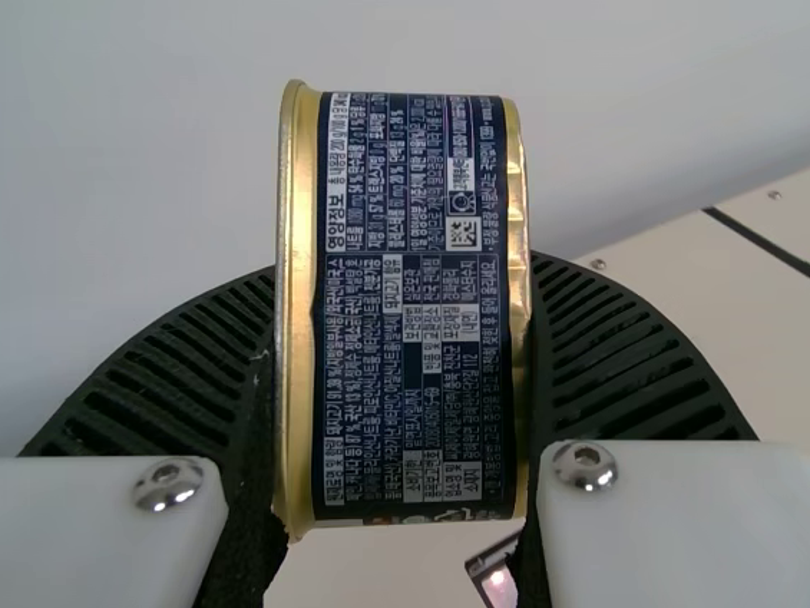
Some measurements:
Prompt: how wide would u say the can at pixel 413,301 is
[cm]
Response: ~4.6 cm

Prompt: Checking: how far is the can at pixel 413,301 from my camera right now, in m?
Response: ~0.103 m

